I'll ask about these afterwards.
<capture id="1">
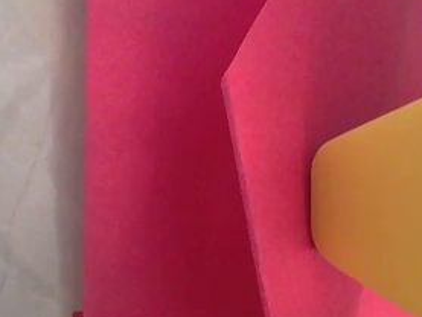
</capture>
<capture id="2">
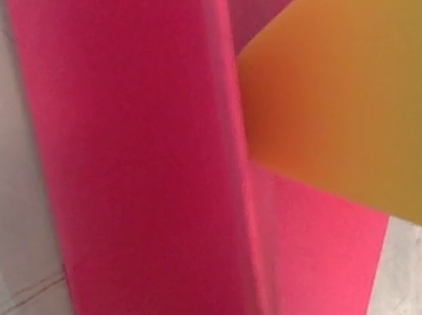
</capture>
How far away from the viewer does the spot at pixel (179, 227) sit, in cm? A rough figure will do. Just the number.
10
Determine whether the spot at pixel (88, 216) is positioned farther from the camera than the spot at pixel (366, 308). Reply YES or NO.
NO
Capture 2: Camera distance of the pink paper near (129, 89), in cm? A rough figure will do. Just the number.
10
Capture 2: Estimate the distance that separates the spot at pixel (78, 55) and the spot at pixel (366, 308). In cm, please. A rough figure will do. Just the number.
8
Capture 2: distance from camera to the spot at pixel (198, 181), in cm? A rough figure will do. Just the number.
10
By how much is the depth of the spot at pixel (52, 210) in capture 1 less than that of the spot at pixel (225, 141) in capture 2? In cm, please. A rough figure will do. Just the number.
2
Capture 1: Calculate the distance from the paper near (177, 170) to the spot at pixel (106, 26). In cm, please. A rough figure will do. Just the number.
2
